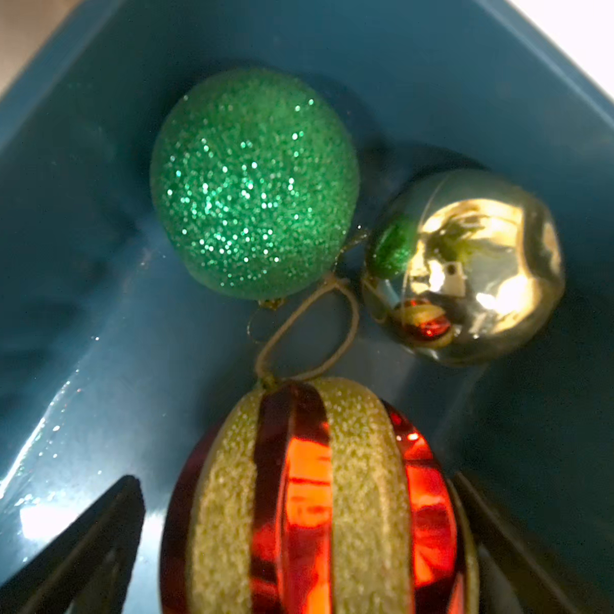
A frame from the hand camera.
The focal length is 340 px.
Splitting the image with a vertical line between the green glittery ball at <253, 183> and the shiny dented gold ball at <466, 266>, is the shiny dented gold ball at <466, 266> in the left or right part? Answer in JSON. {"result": "right"}
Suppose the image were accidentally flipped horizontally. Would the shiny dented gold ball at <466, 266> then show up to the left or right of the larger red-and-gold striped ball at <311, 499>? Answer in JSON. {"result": "left"}
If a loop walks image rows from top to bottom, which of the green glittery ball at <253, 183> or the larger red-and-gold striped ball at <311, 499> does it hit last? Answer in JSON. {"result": "the larger red-and-gold striped ball"}
